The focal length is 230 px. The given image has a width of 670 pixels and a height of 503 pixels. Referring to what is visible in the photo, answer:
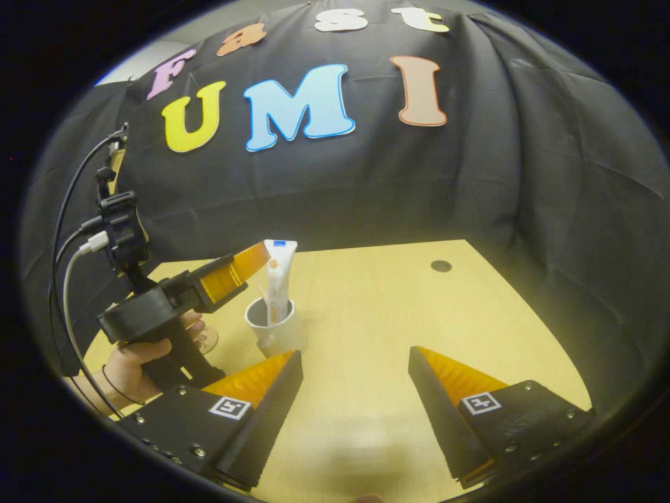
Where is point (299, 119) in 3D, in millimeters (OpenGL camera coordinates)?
(-117, 452, -567)

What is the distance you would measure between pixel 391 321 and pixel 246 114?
31.37 inches

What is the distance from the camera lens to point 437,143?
556mm

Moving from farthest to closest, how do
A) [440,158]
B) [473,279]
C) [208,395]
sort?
[440,158]
[473,279]
[208,395]

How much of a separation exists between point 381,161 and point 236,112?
20.74 inches

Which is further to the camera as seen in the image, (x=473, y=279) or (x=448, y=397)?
(x=473, y=279)

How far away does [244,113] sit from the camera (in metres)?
0.564

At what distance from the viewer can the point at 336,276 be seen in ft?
1.840

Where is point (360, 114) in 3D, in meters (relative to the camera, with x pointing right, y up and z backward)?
(0.063, 0.451, -0.537)

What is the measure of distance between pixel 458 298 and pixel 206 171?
882mm

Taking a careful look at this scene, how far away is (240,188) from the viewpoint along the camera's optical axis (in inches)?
27.13

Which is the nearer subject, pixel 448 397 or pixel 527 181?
pixel 448 397

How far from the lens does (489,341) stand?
0.958 ft

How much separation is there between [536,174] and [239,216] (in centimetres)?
98.9

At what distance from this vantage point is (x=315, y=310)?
449mm

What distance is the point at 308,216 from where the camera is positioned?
2.341ft

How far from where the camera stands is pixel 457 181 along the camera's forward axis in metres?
0.610

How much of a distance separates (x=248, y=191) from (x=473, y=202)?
748mm

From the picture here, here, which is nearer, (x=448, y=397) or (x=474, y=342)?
(x=448, y=397)

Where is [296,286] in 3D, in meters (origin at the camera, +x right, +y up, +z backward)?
(-0.094, -0.096, -0.540)

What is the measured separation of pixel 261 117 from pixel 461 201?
2.377ft

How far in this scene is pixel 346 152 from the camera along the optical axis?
0.602 metres

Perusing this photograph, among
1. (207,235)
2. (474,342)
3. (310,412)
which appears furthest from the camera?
(207,235)
